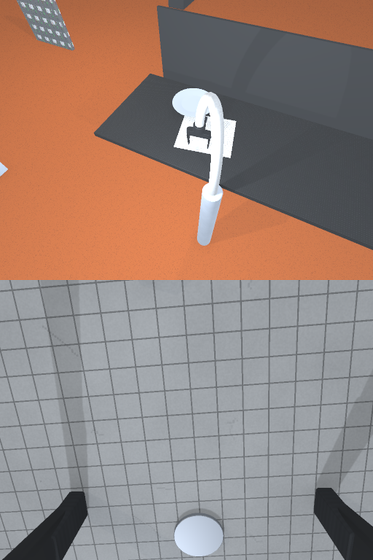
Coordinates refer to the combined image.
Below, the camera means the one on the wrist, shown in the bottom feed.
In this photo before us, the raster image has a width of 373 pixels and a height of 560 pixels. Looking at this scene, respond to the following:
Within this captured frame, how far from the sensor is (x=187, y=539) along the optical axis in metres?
0.127

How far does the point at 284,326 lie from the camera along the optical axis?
101 millimetres

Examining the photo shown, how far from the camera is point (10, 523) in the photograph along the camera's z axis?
12.8cm

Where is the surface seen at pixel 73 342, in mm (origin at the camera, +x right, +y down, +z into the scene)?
(-40, -27, 104)

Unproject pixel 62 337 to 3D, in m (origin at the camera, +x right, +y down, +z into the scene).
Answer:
(-0.043, -0.029, 0.104)

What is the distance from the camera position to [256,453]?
116mm

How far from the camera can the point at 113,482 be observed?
0.397 ft

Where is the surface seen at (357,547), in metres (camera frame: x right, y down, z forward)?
(0.052, 0.039, 0.090)

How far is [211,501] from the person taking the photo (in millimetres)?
123

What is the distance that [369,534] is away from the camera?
0.290 ft

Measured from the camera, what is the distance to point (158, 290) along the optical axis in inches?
3.87

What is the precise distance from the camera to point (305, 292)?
98 mm
